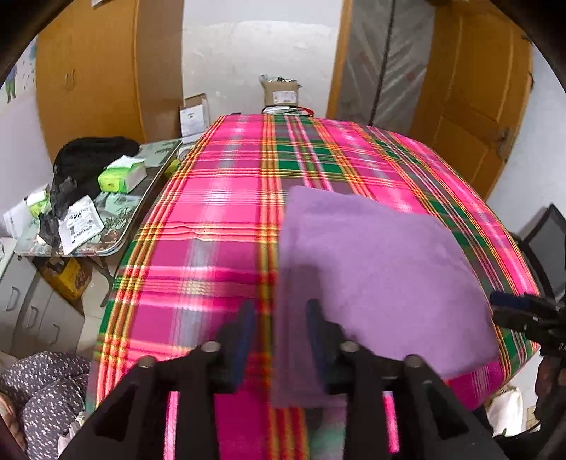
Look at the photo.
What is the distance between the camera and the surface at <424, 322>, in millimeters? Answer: 136 millimeters
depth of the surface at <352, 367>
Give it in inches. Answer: 2.6 inches
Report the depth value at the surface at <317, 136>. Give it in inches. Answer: 18.7 inches
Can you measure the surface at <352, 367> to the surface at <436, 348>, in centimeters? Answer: 11.4 centimeters
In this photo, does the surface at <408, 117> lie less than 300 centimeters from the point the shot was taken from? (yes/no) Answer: yes
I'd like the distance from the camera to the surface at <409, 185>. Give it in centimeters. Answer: 35.5 centimeters
